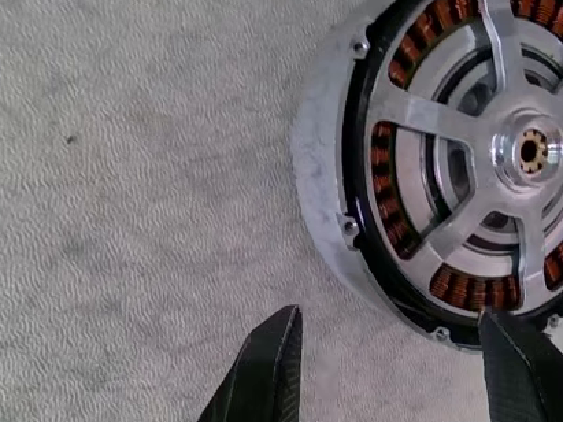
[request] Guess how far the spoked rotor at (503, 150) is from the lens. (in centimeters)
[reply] 12 centimeters
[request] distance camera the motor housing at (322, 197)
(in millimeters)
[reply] 114 millimeters
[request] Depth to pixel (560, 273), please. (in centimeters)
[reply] 13 centimeters
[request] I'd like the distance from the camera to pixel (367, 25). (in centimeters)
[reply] 10 centimeters
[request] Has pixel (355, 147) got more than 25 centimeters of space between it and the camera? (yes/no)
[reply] no
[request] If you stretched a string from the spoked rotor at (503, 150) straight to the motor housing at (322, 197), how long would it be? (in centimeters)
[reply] 4 centimeters
